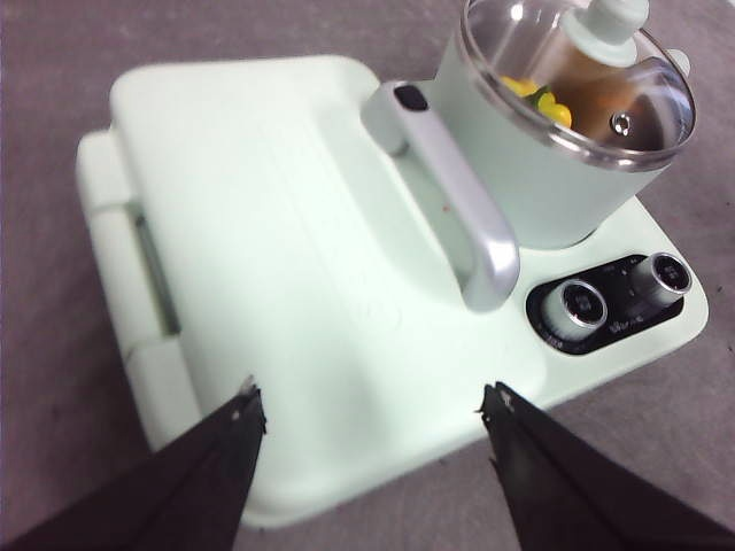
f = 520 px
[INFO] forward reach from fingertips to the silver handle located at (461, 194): 6.0 in
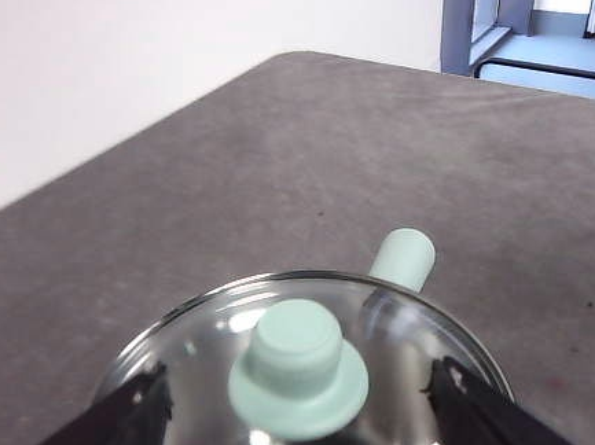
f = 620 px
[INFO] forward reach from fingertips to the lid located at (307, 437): 2.5 in
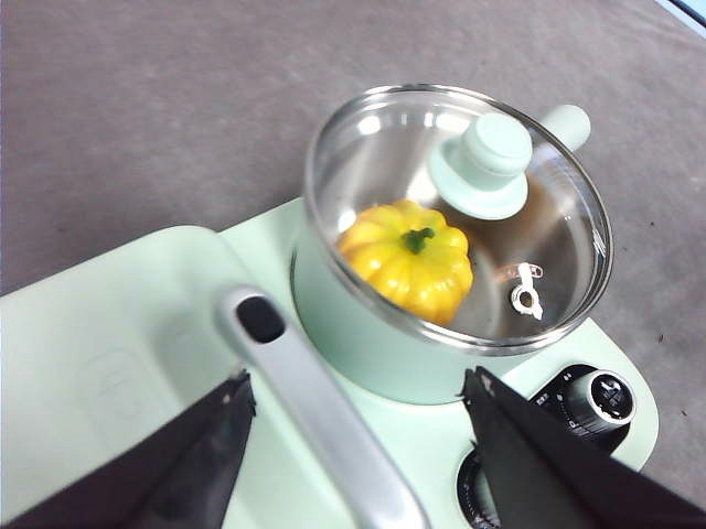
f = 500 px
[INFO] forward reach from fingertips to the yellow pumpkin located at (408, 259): 5.8 in
